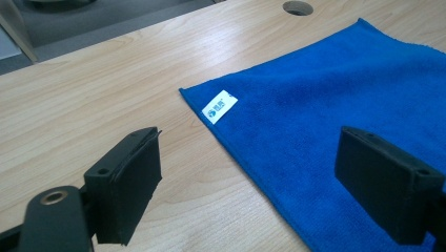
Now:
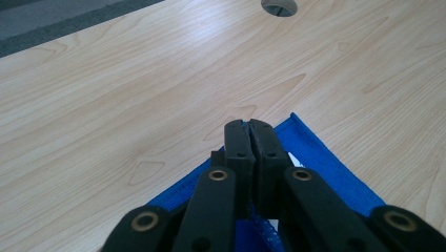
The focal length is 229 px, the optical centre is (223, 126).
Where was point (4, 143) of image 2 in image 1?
[94, 100]
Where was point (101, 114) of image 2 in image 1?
[164, 81]
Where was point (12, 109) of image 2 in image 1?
[97, 79]
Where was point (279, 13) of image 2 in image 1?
[298, 13]
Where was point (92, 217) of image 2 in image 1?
[165, 148]
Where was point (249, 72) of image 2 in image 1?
[279, 53]
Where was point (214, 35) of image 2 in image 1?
[247, 29]
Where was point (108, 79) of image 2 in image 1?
[167, 59]
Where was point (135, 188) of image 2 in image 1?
[196, 129]
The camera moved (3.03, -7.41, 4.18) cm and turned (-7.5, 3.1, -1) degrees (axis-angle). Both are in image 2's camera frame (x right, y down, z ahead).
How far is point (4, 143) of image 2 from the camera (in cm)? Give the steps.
In image 1: (94, 100)
Lens distortion: small
Corrected for the turn = (94, 100) rotated by (7.5, -3.1, 1) degrees = (74, 65)
Shift in y = 65 − 143 = -78 px
Pixels from centre = 65 − 126 = -61 px
Depth = (focal length × move down − pixels from centre × move ahead) ÷ shift = (229 × (-7.41) − (-61) × 4.18) ÷ (-78) = (-1696.89 − (-254.98)) ÷ (-78) = -1441.91 ÷ (-78) = 18.5 cm
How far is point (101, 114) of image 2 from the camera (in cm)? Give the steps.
In image 1: (164, 81)
Lens distortion: small
Corrected for the turn = (164, 81) rotated by (7.5, -3.1, 1) degrees = (149, 47)
Shift in y = 47 − 114 = -67 px
Pixels from centre = 47 − 126 = -79 px
Depth = (focal length × move down − pixels from centre × move ahead) ÷ shift = (229 × (-7.41) − (-79) × 4.18) ÷ (-67) = (-1696.89 − (-330.22)) ÷ (-67) = -1366.67 ÷ (-67) = 20.4 cm
